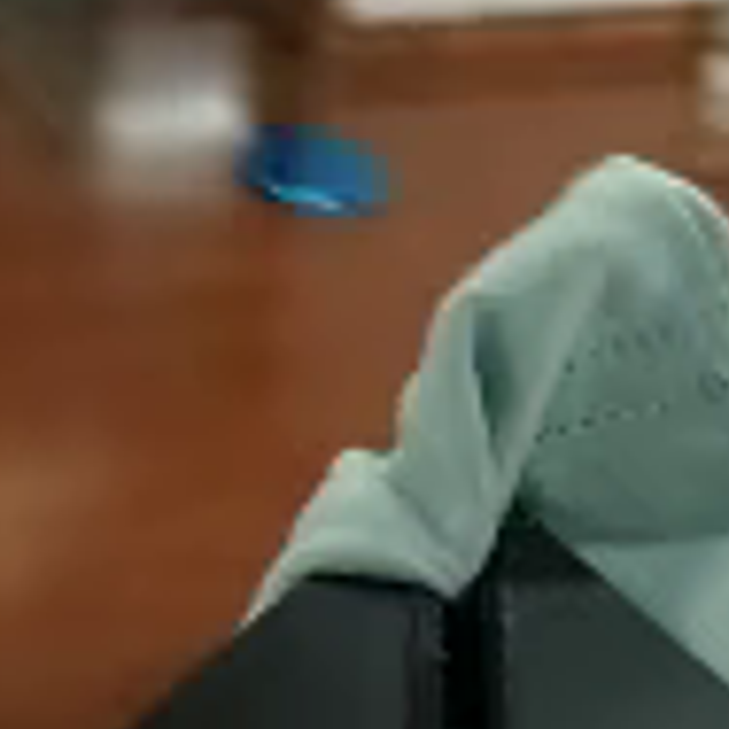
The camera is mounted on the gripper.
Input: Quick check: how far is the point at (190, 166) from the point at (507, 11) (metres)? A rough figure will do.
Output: 0.6 metres
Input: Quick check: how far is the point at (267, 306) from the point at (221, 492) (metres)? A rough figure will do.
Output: 0.3 metres
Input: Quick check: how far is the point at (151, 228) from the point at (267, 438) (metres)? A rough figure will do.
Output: 0.3 metres
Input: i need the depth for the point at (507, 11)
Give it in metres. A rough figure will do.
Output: 2.2 metres
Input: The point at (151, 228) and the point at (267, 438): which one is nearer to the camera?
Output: the point at (267, 438)
